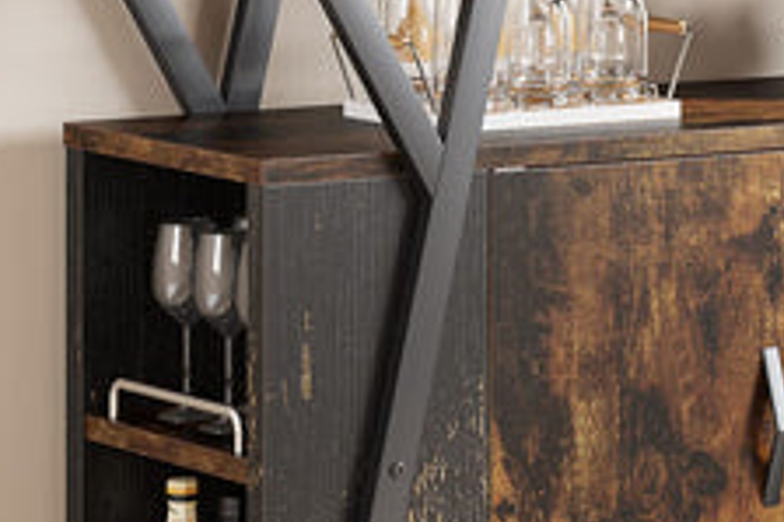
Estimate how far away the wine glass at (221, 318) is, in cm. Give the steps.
Edge pixels: (235, 226), (229, 413)
Actual span ≈ 18.8 cm
Span in the image = √((235 - 229)² + (413 - 226)²) = 187 px
Focal length ≈ 5600 px
Distance = focal length · actual span / span in the image = 5600 · 18.8 / 187 = 563.0 cm
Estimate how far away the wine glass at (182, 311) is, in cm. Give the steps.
Edge pixels: (183, 222), (180, 393)
Actual span ≈ 17.6 cm
Span in the image = √((183 - 180)² + (393 - 222)²) = 171 px
Distance = focal length · actual span / span in the image = 5600 · 17.6 / 171 = 576.4 cm
